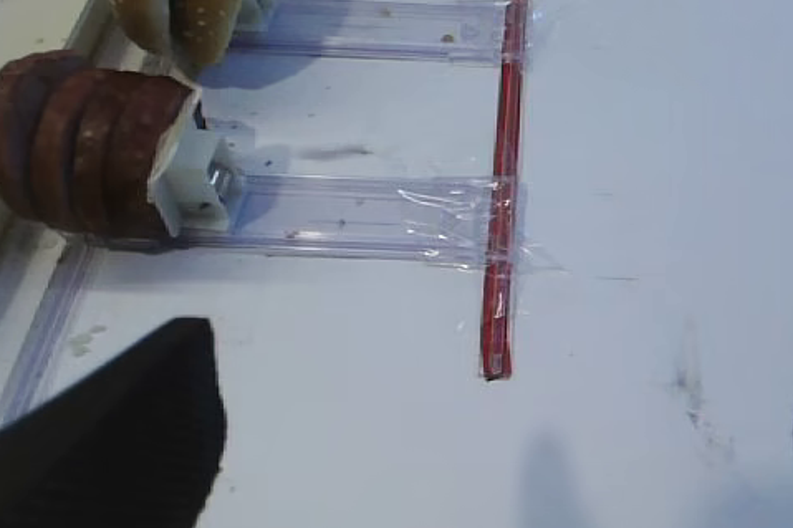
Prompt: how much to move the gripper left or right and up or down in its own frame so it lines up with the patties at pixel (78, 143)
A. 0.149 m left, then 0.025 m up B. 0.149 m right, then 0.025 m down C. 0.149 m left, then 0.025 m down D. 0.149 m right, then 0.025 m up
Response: C

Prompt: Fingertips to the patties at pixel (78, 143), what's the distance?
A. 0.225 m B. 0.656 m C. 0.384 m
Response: A

